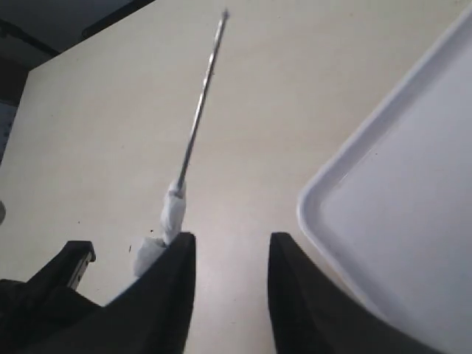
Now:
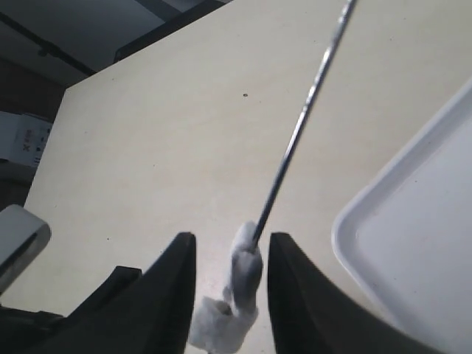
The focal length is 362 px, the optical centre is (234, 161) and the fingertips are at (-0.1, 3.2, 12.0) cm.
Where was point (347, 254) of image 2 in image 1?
[312, 226]
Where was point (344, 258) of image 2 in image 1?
[308, 230]
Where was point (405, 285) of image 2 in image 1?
[366, 253]
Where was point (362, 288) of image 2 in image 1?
[326, 258]
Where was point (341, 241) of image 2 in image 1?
[306, 213]
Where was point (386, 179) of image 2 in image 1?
[347, 152]
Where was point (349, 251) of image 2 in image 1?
[313, 223]
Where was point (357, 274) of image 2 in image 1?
[321, 245]
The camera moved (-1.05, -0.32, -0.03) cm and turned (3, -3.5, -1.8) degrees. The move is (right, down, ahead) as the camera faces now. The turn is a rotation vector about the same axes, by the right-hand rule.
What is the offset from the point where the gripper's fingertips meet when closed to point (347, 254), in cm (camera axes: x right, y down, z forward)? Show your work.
Same point in image 1: (312, 226)
Lens distortion: small
Corrected for the turn = (312, 226) rotated by (-3, 3.5, 1.8) degrees = (334, 250)
Shift in x = 334 − 347 = -13 px
Pixels from centre = 334 − 234 = 100 px
Depth = (focal length × move right − pixels from centre × move ahead) / shift = (362 × (-1.05) − 100 × (-0.03)) / (-13) = (-380.1 − (-3)) / (-13) = -377.1 / (-13) = 29.0 cm
Right of the camera = (x − centre x) × depth / focal length = (347 − 234) × 29.0 / 362 = 9.1 cm
Down from the camera = (y − centre y) × depth / focal length = (254 − 161) × 29.0 / 362 = 7.5 cm
From the fingertips = (right, down, depth) − fingertips = (9.1, 7.5, 29.0) − (-0.1, 3.2, 12.0) = (9.2, 4.3, 17.0) cm
Is that point where the fingertips would close? no
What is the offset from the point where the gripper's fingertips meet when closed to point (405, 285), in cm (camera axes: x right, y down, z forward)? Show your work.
Same point in image 1: (366, 253)
Lens distortion: small, but there's too little parallax to triangulate reliably
Estimated depth ≈ 26.3 cm
Right of the camera ≈ 12.2 cm
Down from the camera ≈ 8.9 cm
From the fingertips = (right, down, depth) − fingertips = (12.2, 8.9, 26.3) − (-0.1, 3.2, 12.0) = (12.3, 5.7, 14.3) cm
Is that point where the fingertips would close? no
